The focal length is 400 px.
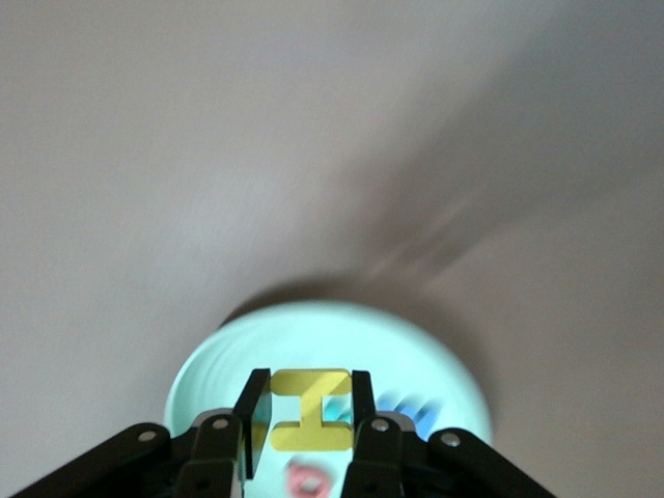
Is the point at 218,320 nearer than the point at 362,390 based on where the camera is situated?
No

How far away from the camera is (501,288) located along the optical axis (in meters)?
0.231

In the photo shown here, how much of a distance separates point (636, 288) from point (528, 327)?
6.1cm

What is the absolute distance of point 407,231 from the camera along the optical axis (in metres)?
0.225

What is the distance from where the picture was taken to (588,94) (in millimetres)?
194

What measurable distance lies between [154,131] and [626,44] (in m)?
0.239

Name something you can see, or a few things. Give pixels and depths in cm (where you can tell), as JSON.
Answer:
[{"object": "blue letter", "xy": [411, 409]}, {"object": "plate", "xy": [208, 362], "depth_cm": 25.2}]

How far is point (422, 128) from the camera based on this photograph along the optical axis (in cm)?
20.6

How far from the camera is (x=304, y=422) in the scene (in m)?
0.155

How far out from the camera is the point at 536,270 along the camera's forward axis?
226 millimetres

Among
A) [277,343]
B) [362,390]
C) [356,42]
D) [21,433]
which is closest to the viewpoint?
[362,390]

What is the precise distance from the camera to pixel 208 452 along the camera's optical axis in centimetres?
10.0

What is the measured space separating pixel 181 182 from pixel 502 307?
0.199m

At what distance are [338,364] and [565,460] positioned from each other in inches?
6.60

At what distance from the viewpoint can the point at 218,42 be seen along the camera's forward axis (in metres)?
0.201

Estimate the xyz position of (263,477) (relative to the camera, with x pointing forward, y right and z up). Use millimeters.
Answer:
(291, -53, -163)

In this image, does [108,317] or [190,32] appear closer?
[190,32]

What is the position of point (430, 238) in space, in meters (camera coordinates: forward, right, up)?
(0.225, 0.053, 0.009)
